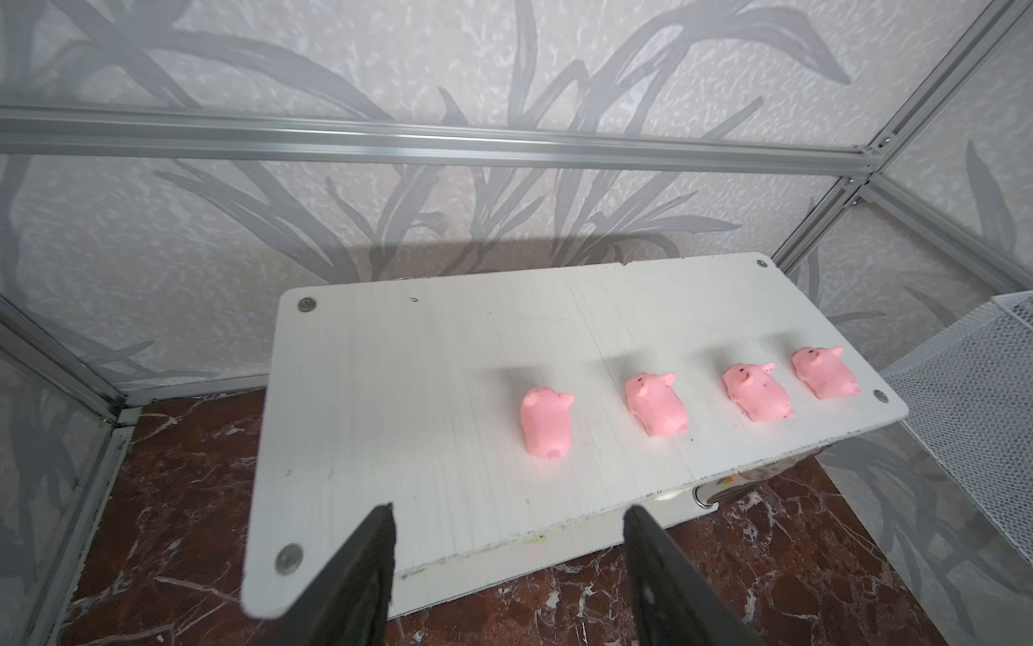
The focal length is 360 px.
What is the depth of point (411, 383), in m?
0.252
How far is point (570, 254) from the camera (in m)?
0.611
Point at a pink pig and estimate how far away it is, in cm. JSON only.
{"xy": [819, 369], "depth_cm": 30.0}
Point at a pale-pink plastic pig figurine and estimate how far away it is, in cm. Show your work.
Location: (654, 402)
Edge pixels: (629, 409), (679, 399)
Size in pixels = sqrt((679 - 629)^2 + (409 - 399)^2) = 51 px
Physical size ≈ 3.4 cm
Depth = focal length * physical size / size in pixels = 360 * 3.4 / 51 = 24.0 cm
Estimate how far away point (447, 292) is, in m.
0.307
